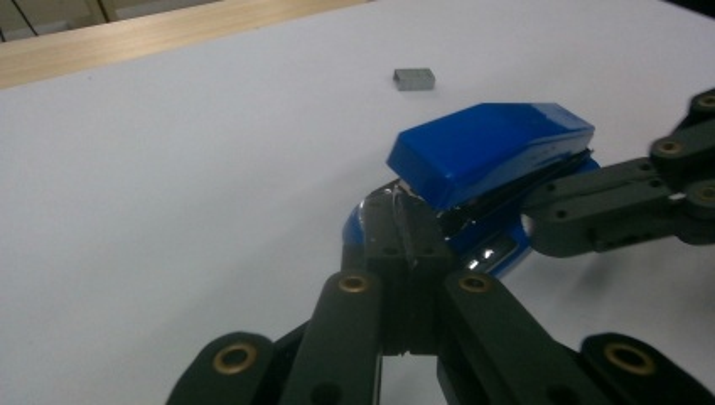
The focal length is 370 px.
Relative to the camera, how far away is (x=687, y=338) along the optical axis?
141mm

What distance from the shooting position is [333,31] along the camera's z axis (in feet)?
0.88

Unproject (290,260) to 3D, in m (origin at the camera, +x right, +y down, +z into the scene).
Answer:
(-0.027, 0.023, 0.145)

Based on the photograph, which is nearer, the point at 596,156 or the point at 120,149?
the point at 120,149

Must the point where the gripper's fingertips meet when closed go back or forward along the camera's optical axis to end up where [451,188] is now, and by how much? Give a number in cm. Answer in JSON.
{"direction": "back", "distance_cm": 2.0}

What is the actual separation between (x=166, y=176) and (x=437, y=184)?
130 mm

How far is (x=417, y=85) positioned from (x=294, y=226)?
0.419 ft

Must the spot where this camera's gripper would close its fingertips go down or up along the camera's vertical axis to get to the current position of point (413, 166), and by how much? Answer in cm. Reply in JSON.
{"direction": "up", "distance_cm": 1.7}

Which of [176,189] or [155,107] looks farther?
[155,107]

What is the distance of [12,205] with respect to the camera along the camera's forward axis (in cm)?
14.9

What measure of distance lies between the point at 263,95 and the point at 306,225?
96 millimetres

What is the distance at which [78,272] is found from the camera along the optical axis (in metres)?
0.13

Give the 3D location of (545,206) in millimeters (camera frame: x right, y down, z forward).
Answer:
(60, 1, 118)

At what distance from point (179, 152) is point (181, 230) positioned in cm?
4.7

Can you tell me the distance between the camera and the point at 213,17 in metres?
0.31

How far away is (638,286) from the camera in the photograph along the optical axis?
0.504ft

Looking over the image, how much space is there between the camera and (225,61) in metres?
0.23

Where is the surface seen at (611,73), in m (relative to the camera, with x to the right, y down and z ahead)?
(0.188, -0.096, 0.269)

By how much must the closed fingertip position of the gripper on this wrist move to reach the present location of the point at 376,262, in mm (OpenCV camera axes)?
(-6, 3, -48)

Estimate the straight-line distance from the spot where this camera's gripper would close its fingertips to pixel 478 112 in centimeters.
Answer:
4.6

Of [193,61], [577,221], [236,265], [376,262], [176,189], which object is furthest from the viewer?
[193,61]

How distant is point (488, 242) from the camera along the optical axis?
139 millimetres

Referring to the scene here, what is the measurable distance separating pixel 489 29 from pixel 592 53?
0.270 ft

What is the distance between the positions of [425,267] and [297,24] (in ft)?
0.84

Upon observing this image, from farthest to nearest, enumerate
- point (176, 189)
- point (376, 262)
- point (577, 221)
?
point (176, 189) > point (577, 221) > point (376, 262)

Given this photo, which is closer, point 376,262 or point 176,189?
point 376,262

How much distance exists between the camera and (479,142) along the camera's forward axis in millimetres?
111
